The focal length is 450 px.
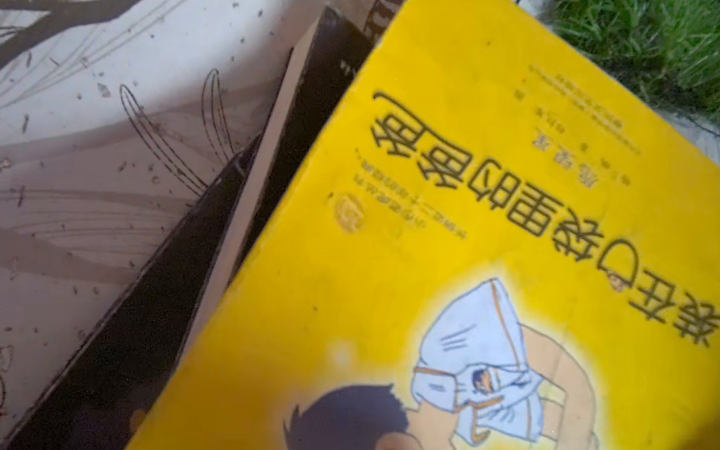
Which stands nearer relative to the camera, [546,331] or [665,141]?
[546,331]

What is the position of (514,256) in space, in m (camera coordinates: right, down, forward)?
(0.040, 0.008, 0.135)

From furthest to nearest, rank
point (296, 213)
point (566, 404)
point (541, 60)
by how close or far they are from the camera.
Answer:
point (541, 60) > point (566, 404) > point (296, 213)

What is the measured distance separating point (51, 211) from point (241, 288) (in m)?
0.07

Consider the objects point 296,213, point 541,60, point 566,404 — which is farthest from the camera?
point 541,60

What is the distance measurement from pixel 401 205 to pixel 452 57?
0.05 m

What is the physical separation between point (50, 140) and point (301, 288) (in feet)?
0.29

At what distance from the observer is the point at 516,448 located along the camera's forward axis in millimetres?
119

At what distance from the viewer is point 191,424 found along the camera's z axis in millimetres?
82

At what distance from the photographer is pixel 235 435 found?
0.282 ft

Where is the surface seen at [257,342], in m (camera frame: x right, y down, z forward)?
(-0.022, 0.024, 0.093)

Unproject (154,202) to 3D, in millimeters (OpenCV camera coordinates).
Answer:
(-65, -7, 132)

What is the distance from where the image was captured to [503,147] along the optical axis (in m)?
0.14

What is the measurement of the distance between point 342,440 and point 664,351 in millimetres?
107

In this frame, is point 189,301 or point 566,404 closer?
point 189,301

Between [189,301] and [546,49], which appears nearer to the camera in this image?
[189,301]

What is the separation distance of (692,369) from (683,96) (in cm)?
14.4

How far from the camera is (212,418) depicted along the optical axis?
0.278 ft

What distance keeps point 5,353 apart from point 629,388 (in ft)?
0.57

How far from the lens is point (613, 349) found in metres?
0.14

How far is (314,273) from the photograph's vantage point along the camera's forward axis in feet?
0.34

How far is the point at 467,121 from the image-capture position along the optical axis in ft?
0.46

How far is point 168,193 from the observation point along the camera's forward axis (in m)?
0.14
